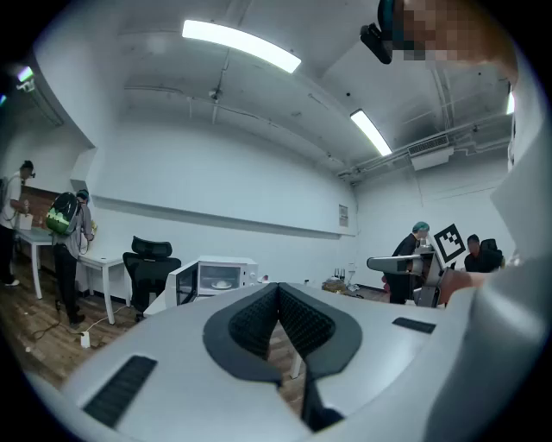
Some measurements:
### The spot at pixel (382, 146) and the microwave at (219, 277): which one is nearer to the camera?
microwave at (219, 277)

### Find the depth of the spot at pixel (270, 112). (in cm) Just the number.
186.0

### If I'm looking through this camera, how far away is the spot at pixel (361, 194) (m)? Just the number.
3.381

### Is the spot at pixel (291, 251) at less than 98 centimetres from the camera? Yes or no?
no

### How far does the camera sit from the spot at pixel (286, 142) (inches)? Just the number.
93.9

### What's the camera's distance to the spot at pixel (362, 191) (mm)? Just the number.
3360

